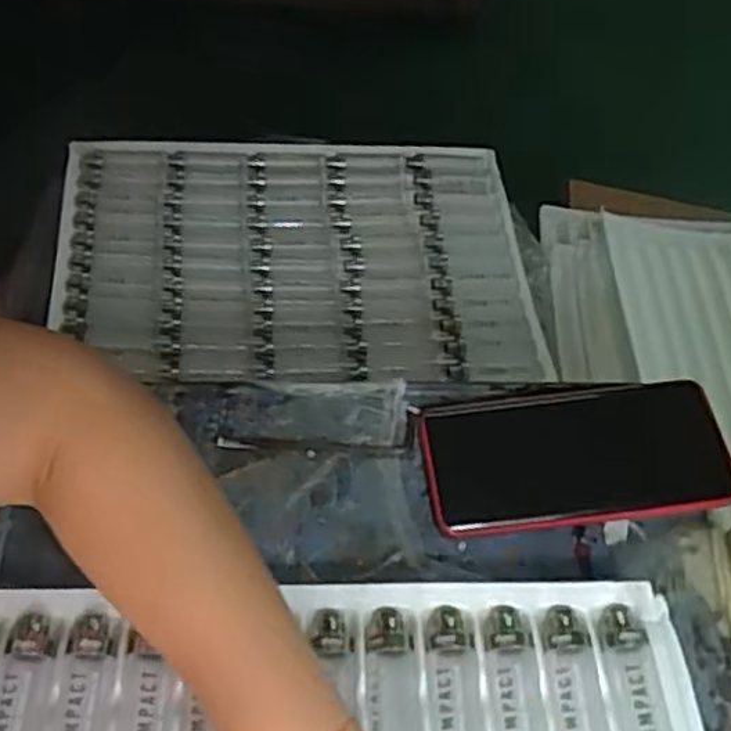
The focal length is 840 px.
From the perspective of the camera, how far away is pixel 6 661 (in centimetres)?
37.1

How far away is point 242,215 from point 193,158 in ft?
0.300

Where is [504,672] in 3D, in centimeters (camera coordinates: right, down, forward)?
(6.1, 13.5, 37.7)

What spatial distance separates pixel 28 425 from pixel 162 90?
182.7 cm

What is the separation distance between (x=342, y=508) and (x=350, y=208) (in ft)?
1.661

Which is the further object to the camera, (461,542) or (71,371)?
(461,542)

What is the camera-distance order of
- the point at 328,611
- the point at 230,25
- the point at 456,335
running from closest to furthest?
1. the point at 328,611
2. the point at 456,335
3. the point at 230,25

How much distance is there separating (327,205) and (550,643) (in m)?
0.610

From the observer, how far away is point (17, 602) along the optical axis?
38.7 cm

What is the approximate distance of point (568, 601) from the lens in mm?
402

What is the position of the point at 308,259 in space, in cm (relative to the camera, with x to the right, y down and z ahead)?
(-5.9, -10.9, 86.2)

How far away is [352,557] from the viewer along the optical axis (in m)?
0.443

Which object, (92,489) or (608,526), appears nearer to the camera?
(92,489)

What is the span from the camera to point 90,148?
0.875 meters

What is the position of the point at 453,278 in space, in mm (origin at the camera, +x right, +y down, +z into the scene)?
(89, -88, 856)

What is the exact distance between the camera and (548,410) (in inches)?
19.16

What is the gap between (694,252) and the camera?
93.6 cm

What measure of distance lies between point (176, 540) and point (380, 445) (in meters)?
0.180

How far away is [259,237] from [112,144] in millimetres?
190

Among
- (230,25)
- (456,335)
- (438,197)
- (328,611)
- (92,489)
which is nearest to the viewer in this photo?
(92,489)

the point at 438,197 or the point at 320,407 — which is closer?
the point at 320,407

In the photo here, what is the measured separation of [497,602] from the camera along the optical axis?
0.401m

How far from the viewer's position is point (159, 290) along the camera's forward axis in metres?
0.803
